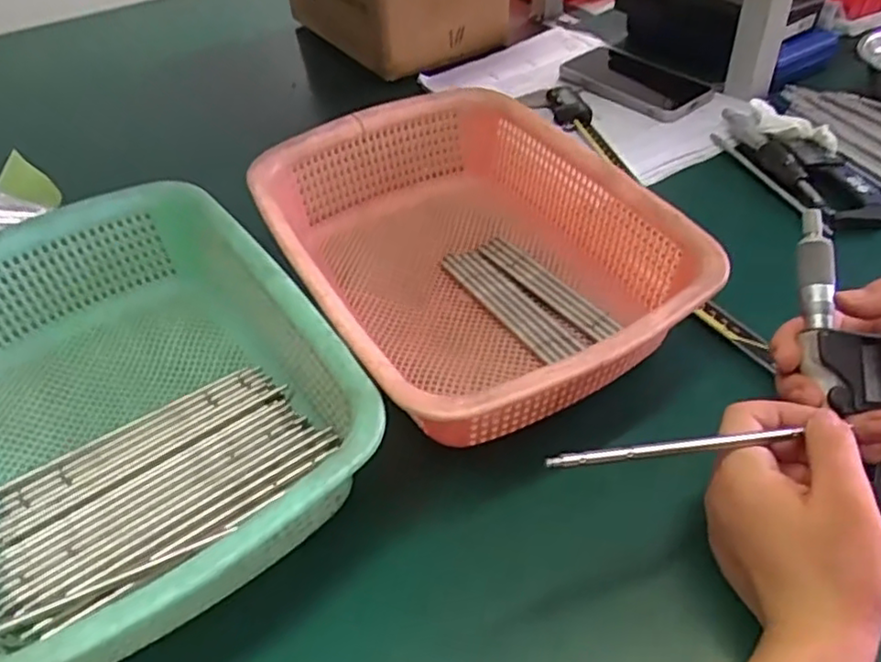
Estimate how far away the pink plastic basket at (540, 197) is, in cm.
45.3
